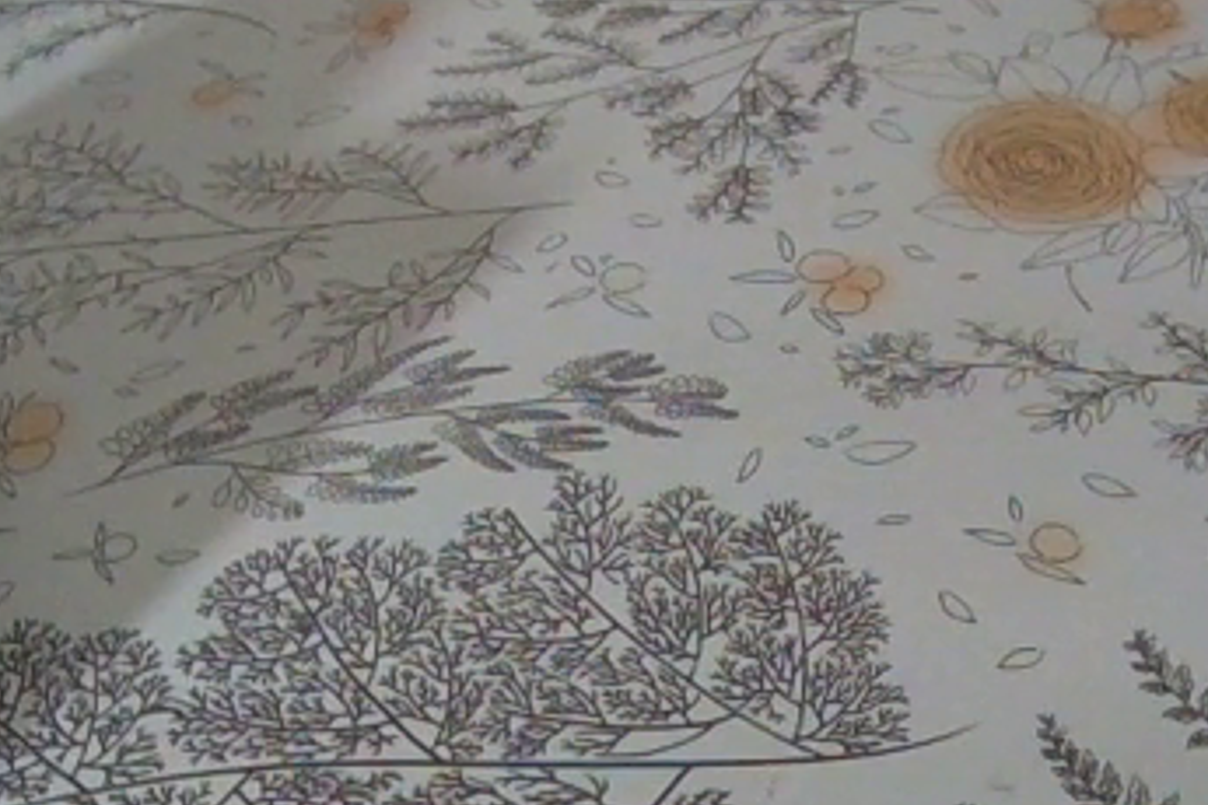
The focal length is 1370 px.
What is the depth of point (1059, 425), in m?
0.22
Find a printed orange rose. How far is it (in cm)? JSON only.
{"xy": [1031, 162], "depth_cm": 26.8}
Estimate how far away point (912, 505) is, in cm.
21.5
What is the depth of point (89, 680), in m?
0.20
